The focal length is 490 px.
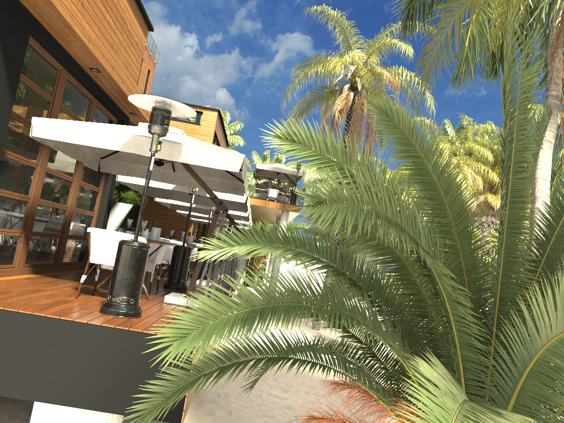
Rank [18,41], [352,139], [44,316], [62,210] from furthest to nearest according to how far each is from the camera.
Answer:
[352,139] > [62,210] > [18,41] > [44,316]

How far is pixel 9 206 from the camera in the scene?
19.4 feet

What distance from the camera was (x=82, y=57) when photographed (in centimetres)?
651

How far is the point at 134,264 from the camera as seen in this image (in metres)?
4.72

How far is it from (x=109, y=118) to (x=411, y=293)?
6563 millimetres

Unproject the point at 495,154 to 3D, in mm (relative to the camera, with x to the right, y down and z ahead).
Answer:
(11899, -2651, 27155)

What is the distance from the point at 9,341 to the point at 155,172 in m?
4.04

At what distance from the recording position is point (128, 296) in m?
4.68

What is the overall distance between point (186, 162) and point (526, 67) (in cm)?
362

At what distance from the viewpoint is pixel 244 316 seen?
2968 millimetres

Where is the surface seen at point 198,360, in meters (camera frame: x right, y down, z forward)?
(-0.62, 1.18, 3.65)

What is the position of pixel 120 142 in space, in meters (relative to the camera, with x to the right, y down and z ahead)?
(-1.79, -0.66, 5.42)

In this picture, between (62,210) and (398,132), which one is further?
(62,210)

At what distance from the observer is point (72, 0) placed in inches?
215

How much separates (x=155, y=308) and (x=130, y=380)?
150 centimetres

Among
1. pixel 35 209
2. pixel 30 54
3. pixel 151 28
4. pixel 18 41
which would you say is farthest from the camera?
pixel 151 28

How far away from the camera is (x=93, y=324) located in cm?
416

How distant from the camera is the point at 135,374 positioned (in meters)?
4.14

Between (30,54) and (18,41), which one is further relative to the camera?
(30,54)

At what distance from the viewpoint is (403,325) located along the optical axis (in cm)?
413

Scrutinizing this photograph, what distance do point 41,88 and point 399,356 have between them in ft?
17.5

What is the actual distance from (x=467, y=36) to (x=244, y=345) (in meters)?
10.8

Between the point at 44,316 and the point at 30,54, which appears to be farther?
the point at 30,54
